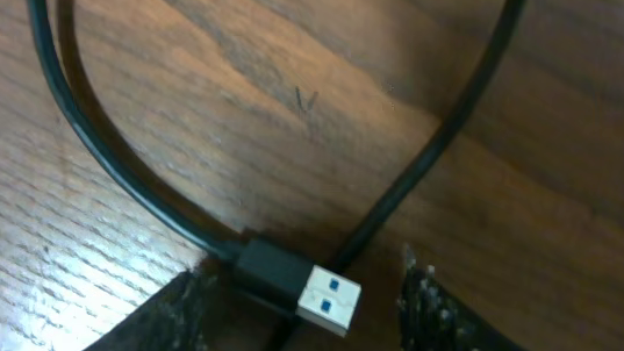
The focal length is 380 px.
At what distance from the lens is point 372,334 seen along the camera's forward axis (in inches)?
3.99

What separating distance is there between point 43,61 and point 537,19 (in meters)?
0.139

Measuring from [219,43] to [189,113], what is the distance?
0.021m

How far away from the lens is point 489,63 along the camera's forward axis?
0.357ft

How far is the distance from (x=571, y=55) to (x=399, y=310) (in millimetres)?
88

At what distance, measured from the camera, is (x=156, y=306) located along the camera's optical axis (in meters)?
0.074

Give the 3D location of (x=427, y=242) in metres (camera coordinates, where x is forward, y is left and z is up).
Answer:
(0.104, -0.031, -0.018)

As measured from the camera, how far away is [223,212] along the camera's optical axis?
3.93 inches

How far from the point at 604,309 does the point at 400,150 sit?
70mm

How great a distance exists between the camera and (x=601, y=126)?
0.362 ft

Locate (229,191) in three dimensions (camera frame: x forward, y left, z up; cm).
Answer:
(10.0, 2.2, -0.4)

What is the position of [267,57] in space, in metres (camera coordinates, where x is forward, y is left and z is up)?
(0.103, 0.012, 0.033)

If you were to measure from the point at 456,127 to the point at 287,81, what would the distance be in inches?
1.90

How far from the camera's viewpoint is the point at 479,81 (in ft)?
0.355

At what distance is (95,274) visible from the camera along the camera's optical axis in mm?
96

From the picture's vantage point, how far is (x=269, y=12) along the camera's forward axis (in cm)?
10.4

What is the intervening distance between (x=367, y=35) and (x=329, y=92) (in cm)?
2.0

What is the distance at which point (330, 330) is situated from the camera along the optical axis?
0.330ft
